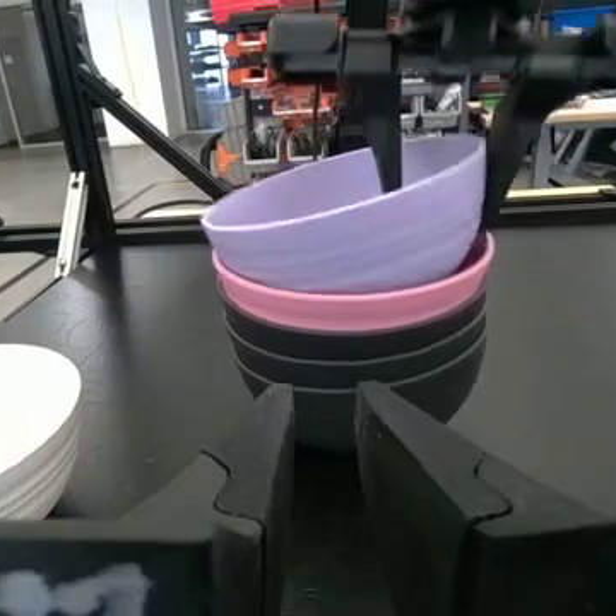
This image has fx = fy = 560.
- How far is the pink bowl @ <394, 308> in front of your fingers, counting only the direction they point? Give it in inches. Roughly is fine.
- ~5 inches
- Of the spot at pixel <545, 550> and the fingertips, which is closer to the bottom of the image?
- The spot at pixel <545, 550>
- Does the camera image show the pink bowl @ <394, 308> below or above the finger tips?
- Above
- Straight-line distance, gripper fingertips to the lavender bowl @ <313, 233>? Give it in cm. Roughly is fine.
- ~13 centimeters
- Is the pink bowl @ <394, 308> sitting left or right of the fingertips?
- Right
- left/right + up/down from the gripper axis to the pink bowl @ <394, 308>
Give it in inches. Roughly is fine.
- 2 inches to the right; 1 inch down
